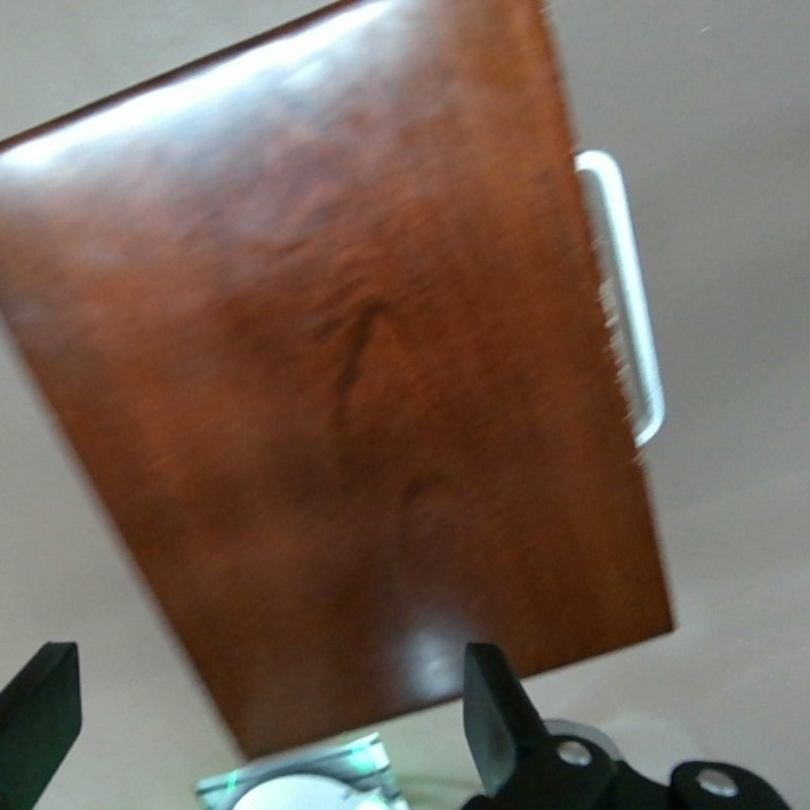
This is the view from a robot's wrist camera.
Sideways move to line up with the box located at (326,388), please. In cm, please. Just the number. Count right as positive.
1.6
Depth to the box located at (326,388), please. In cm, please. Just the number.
29.7
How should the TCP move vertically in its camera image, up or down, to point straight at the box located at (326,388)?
up
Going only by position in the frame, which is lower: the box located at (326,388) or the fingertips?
the fingertips
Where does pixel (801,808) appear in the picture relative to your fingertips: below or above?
below
